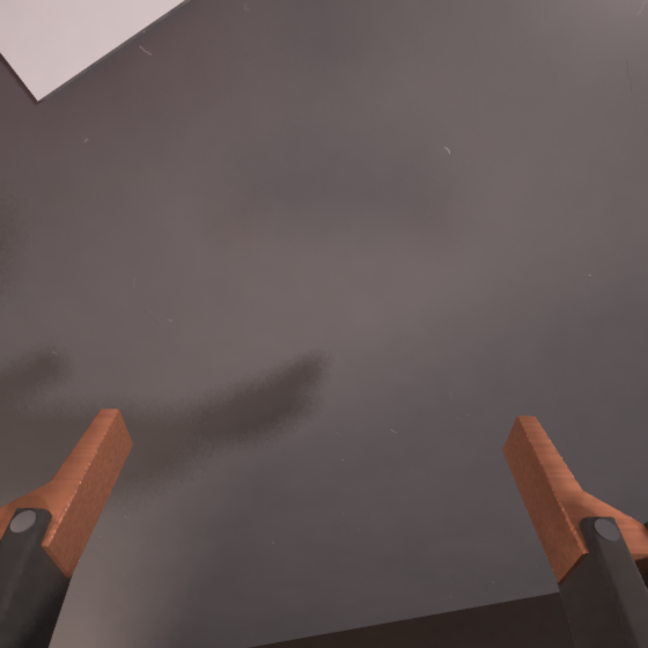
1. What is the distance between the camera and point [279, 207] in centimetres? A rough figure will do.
15 centimeters.
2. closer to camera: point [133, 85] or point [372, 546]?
Point [133, 85].
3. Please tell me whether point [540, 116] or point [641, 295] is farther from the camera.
Point [641, 295].
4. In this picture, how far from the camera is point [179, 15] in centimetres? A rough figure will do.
12 centimeters.
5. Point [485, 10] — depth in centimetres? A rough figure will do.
12 centimeters.
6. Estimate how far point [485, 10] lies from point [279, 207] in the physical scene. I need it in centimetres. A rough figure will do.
9 centimeters.
